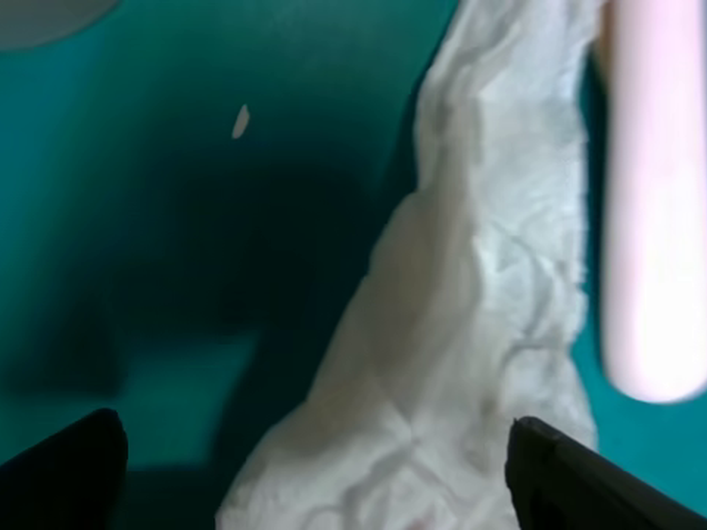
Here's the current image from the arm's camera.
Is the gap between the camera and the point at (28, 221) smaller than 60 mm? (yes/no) No
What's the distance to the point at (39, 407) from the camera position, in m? 0.102 m
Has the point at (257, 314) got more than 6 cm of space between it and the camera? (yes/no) Yes
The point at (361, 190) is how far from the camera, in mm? 98 mm
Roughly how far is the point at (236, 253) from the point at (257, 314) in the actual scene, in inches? 0.6 in
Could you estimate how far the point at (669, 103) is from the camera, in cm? 8.8 cm
